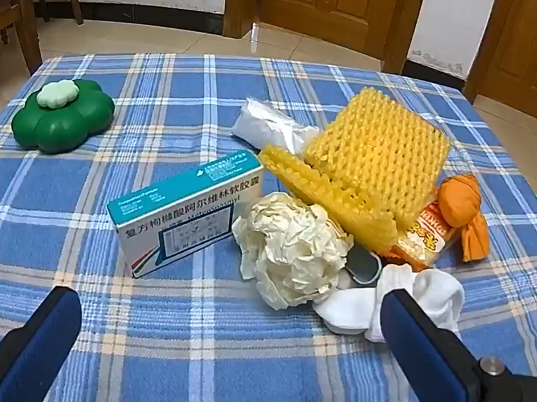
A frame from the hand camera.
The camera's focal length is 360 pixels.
* **physical length of the teal-and-white medicine box (centimetres):** 9
* **nearest to cam (the snack packet|the crumpled cream paper wad):** crumpled cream paper wad
* **farther target (the crumpled white plastic bag, the white sock):** crumpled white plastic bag
* **the green flower-shaped container vs the teal-and-white medicine box closest:** teal-and-white medicine box
* **measured distance the snack packet at (423, 242) to the white sock at (360, 302) (centimetres):** 7
